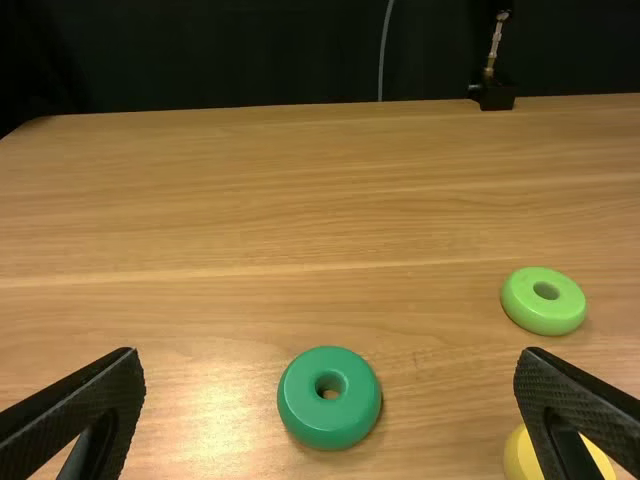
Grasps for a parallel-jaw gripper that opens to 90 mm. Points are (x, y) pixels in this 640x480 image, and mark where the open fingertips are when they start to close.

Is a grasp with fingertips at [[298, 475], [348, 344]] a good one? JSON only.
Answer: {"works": true}

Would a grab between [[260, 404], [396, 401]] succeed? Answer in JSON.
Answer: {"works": true}

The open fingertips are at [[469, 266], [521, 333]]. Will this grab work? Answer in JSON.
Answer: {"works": false, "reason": "slips"}

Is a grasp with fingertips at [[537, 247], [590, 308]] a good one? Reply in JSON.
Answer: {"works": false, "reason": "slips"}

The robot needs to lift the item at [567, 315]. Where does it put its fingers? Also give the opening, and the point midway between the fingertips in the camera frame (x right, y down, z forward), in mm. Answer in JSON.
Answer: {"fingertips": [[486, 283], [597, 334]], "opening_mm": 75, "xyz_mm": [151, 48, 272]}

